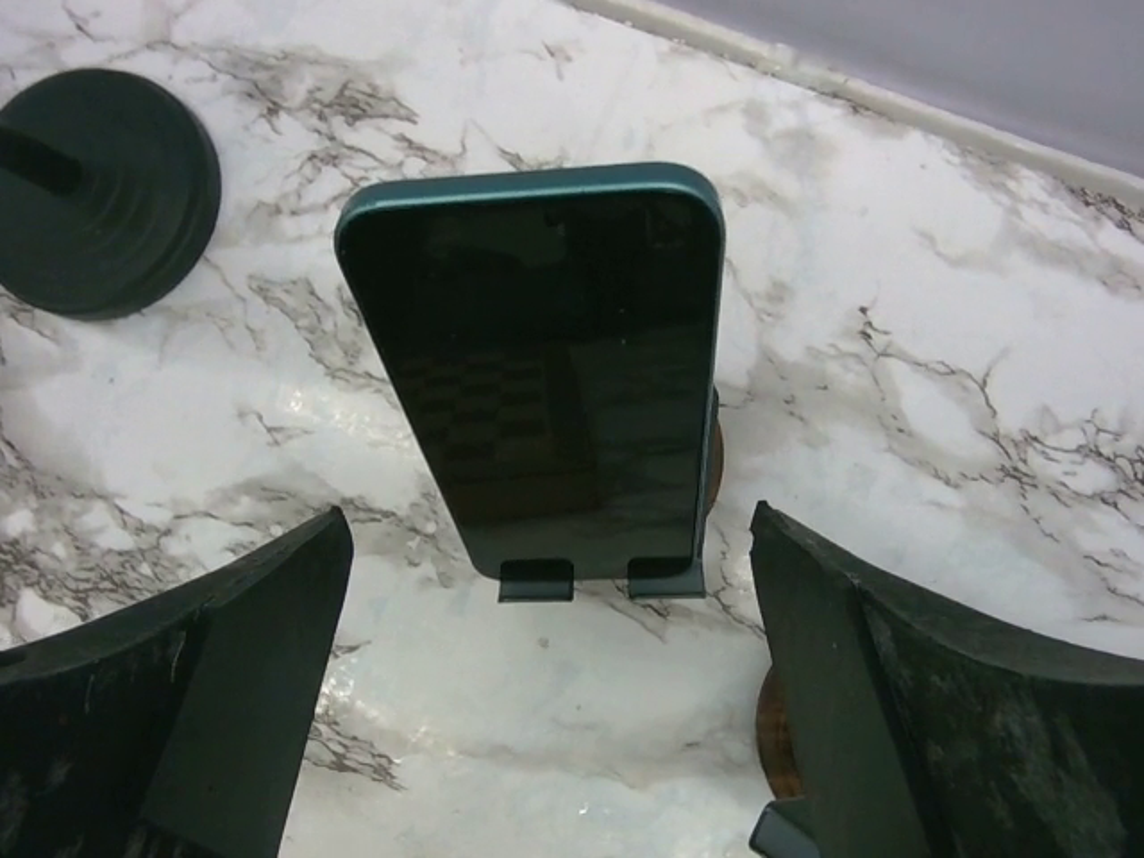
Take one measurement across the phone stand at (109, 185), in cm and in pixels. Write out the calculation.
Actual size ~ 10.9 cm
Endpoints: (109, 70), (109, 317)
Apparent size = 317 - 70 = 247 px
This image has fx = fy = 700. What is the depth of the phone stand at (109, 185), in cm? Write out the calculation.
Depth = focal length * actual size / apparent size = 700 * 10.9 / 247 = 30.9 cm
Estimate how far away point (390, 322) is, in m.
0.139
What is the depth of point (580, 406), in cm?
15.8
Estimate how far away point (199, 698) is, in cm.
9.1
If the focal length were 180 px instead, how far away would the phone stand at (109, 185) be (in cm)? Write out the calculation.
Depth = focal length * actual size / apparent size = 180 * 10.9 / 247 = 7.9 cm
